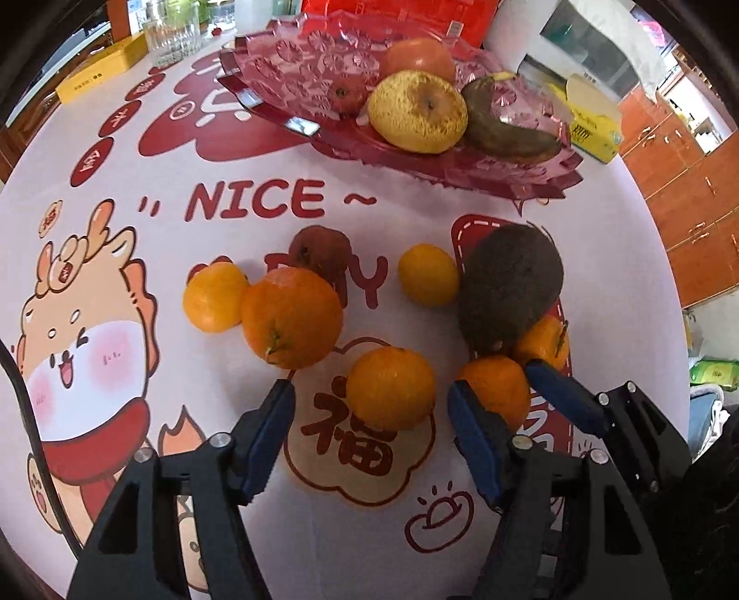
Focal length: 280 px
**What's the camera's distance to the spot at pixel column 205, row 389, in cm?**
Maybe 12.6 centimetres.

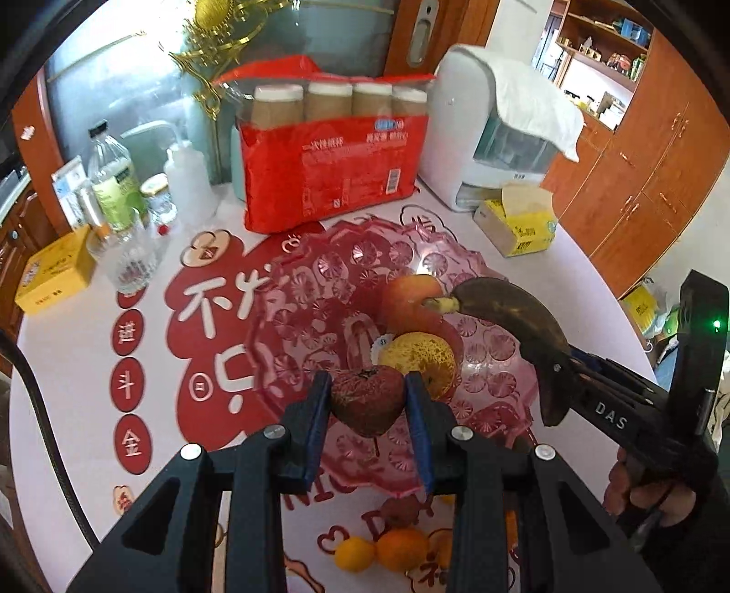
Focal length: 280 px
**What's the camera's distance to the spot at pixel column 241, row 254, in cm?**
Maybe 34.0 centimetres.

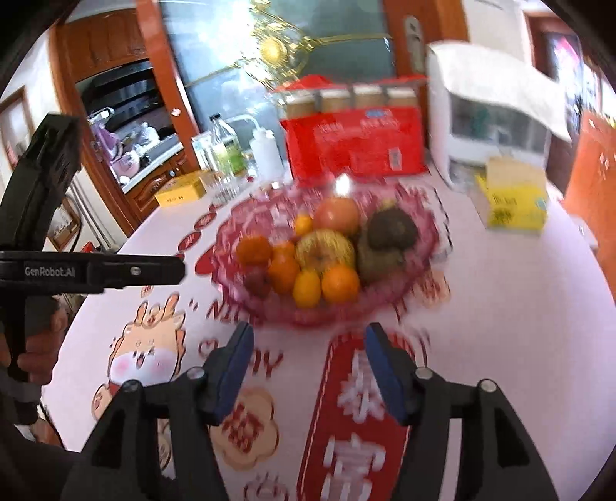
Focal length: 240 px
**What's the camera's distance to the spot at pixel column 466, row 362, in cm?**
Maybe 19.0 centimetres.

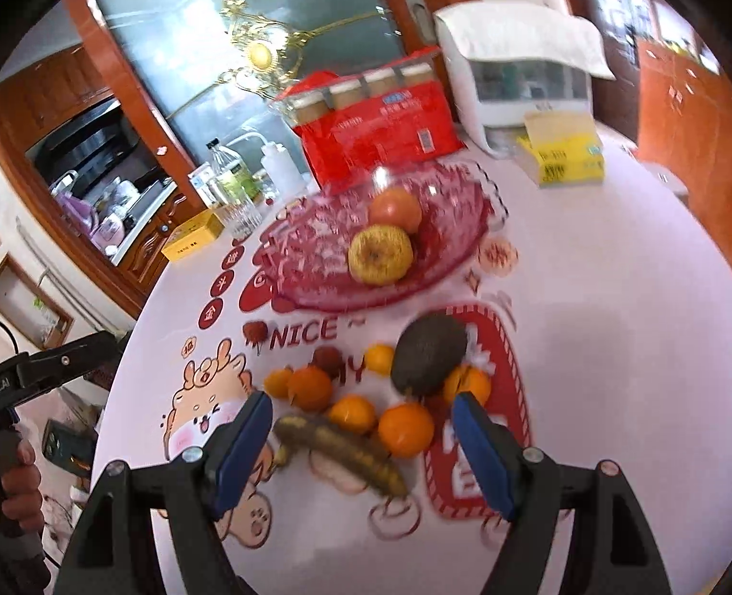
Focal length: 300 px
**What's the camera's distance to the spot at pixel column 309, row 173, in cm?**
Maybe 66.9 centimetres.

